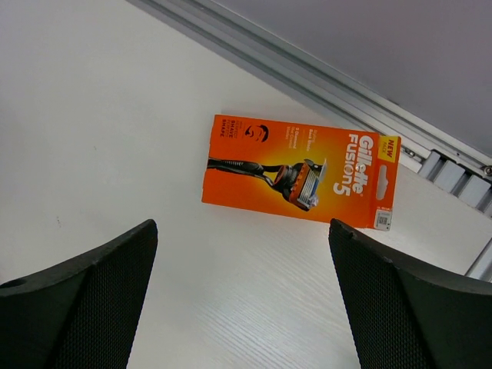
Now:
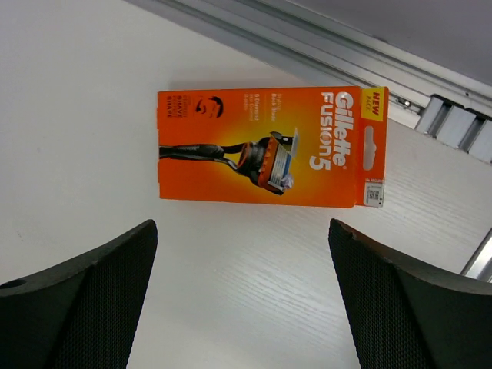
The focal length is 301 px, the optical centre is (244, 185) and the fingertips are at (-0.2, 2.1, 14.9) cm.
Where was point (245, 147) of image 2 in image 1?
[282, 169]
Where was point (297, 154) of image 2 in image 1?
[324, 179]
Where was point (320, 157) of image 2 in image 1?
[342, 185]
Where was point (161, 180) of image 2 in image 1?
[205, 186]
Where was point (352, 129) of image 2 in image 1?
[370, 165]
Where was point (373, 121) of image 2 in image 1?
[387, 161]
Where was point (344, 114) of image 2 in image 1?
[365, 152]
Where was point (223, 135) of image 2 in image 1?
[265, 156]
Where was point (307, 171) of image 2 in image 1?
[330, 194]
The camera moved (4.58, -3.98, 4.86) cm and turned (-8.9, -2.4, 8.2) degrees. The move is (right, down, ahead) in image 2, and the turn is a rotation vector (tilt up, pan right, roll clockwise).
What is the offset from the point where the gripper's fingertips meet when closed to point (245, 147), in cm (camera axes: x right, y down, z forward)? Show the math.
Match in image 1: (282, 169)
Lens distortion: small
Corrected for the turn = (282, 169) rotated by (8.9, 2.4, -8.2) degrees = (290, 115)
Shift in x = 290 - 245 = 45 px
Pixels from centre = 290 - 244 = 46 px
Depth = (focal length * move right - pixels from centre * move ahead) / shift = (301 * 4.58 - 46 * 4.86) / 45 = (1378.58 - 223.56) / 45 = 1155.02 / 45 = 25.7 cm
Right of the camera = (x - centre x) * depth / focal length = (245 - 244) * 25.7 / 301 = 0.1 cm
Down from the camera = (y - centre y) * depth / focal length = (147 - 185) * 25.7 / 301 = -3.2 cm
Offset = (right, down, depth) - fingertips = (0.1, -3.2, 25.7) - (-0.2, 2.1, 14.9) = (0.3, -5.3, 10.8) cm
Between the fingers? no
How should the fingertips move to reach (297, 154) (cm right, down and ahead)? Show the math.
Match in image 1: (324, 179)
Lens distortion: small
Corrected for the turn = (324, 179) rotated by (8.9, 2.4, -8.2) degrees = (334, 119)
Shift in x = 334 - 297 = 37 px
Pixels from centre = 334 - 244 = 90 px
Depth = (focal length * move right - pixels from centre * move ahead) / shift = (301 * 4.58 - 90 * 4.86) / 37 = (1378.58 - 437.4) / 37 = 941.18 / 37 = 25.4 cm
Right of the camera = (x - centre x) * depth / focal length = (297 - 244) * 25.4 / 301 = 4.5 cm
Down from the camera = (y - centre y) * depth / focal length = (154 - 185) * 25.4 / 301 = -2.6 cm
Offset = (right, down, depth) - fingertips = (4.5, -2.6, 25.4) - (-0.2, 2.1, 14.9) = (4.7, -4.7, 10.5) cm
Between the fingers? no
